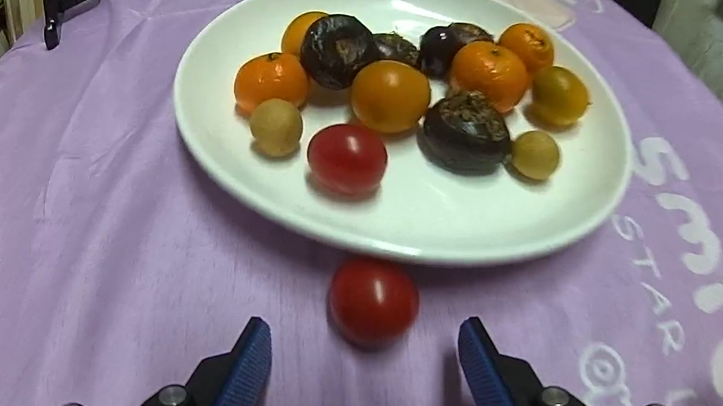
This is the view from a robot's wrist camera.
1. Which of the fruit near (389,93) or the red tomato near (372,297) survives longer if the picture is cropped downward from its top?
The red tomato.
2. Using screen coordinates where y increases downward, is the dy needed to move a cursor from the red tomato near (372,297) to the fruit near (389,93) negative or positive?
Negative.
